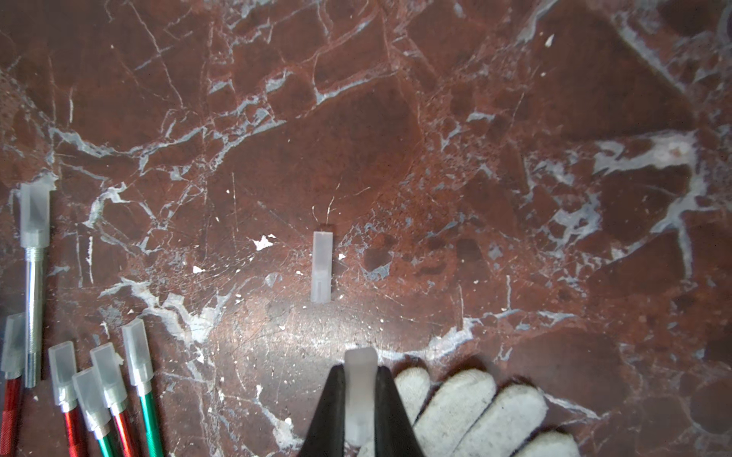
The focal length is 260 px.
In the real scene, the spot at 514,226 and the spot at 239,273 are separated by 17 cm, point to point.
The spot at 197,170 and the spot at 486,181 sit about 18 cm from each other.
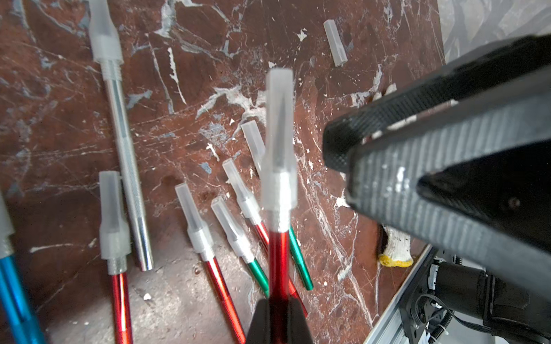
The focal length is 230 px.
In the real scene, the spot at 505,122 and the spot at 108,211 are separated by 15 cm, point to point.
The spot at 418,107 and the spot at 243,181 sit about 11 cm from each other.
